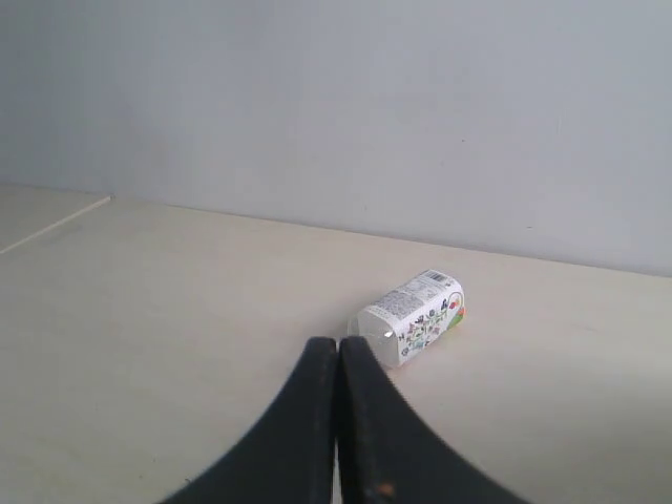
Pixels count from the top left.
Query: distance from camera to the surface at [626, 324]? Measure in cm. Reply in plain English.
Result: 59.7 cm.
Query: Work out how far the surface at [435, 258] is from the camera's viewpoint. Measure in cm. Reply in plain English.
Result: Around 76.5 cm.
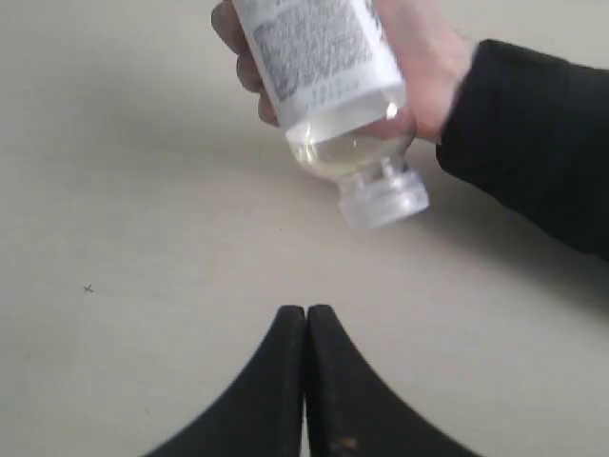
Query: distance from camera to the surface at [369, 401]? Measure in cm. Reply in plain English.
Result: 7.5 cm.
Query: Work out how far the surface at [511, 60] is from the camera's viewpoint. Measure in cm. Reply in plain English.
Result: Around 25.0 cm.
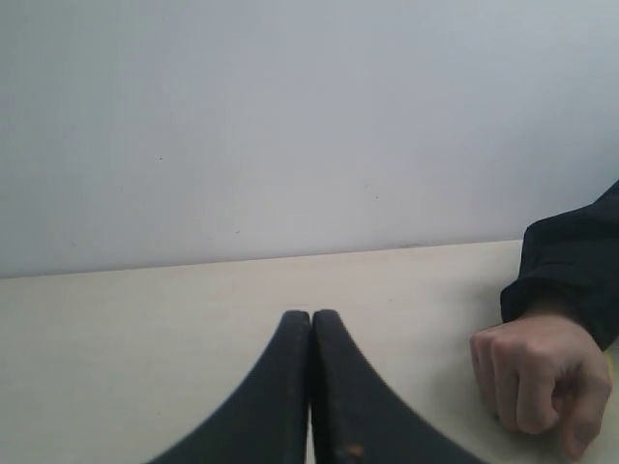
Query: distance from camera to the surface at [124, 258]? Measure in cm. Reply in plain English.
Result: 73.7 cm.
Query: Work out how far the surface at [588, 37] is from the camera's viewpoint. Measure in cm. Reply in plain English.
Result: Around 62.6 cm.
